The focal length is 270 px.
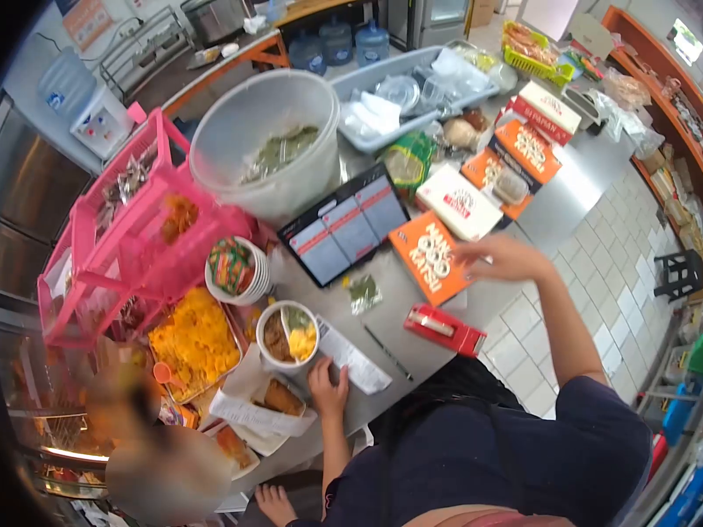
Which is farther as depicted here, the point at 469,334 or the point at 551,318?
the point at 469,334

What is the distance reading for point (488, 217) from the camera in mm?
527

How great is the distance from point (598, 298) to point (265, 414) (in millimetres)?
1916

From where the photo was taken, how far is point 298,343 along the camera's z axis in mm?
505

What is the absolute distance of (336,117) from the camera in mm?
408

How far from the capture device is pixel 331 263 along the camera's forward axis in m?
0.558

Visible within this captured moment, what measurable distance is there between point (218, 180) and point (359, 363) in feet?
1.667

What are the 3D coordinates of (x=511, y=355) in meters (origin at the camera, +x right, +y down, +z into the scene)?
(0.868, 0.516, 1.243)

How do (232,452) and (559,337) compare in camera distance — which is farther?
(232,452)

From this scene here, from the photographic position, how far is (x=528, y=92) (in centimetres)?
47.4

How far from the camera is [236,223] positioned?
1.911 feet

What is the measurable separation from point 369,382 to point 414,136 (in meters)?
0.542

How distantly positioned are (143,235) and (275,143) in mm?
395

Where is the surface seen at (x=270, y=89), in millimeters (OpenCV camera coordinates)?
(-184, -370, 475)

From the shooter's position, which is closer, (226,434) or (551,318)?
(551,318)

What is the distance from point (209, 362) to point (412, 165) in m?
0.652

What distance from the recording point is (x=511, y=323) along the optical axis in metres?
1.289

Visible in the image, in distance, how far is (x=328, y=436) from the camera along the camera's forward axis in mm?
461

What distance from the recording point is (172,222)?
477 mm

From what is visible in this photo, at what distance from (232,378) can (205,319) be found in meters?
0.195

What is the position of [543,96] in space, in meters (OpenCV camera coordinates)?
(0.485, -0.436, 0.467)
